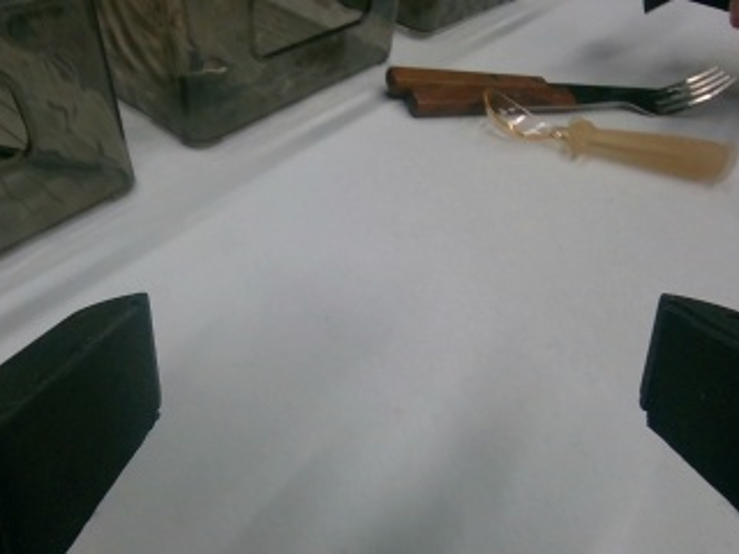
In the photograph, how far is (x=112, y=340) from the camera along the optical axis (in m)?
0.070

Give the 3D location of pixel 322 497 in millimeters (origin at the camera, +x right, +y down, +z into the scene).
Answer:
(-13, 59, 133)

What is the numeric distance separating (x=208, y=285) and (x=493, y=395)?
0.103 m

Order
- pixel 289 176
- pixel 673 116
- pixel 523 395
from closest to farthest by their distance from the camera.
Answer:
pixel 523 395
pixel 289 176
pixel 673 116

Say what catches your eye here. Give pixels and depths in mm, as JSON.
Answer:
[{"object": "fork", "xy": [603, 95], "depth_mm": 302}]

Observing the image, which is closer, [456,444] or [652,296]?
[456,444]

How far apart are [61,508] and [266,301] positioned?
0.115m

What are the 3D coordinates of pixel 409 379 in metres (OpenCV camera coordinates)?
(0.013, 0.033, 0.161)

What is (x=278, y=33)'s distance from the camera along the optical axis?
233 millimetres

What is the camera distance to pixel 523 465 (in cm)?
14.8

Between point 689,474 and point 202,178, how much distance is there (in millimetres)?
205

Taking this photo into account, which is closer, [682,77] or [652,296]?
[652,296]

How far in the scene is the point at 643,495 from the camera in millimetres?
147

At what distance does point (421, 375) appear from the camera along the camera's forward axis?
0.535 feet

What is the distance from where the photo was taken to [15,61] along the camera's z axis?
13.9 centimetres

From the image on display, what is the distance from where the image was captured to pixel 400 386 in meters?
0.159

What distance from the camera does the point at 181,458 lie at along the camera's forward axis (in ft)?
0.440

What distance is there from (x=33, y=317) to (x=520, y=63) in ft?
1.024
